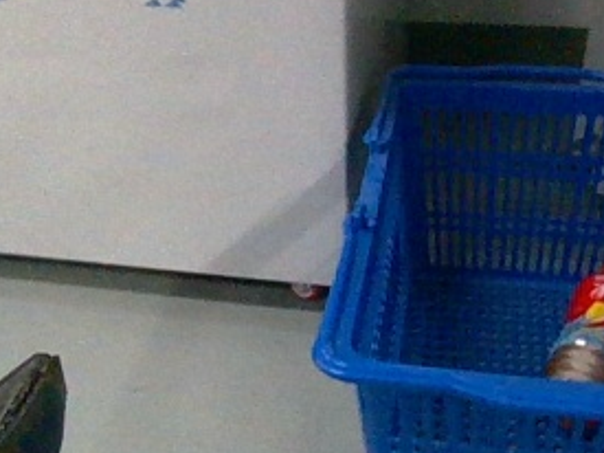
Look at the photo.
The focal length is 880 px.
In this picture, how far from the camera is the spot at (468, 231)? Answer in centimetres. 92cm.
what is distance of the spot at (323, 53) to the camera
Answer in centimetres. 75cm.
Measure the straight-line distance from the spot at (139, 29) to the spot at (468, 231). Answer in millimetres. 397mm.
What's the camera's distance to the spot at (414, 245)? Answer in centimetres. 91cm.
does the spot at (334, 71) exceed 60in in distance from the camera No.
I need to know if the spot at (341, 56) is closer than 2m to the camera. Yes.
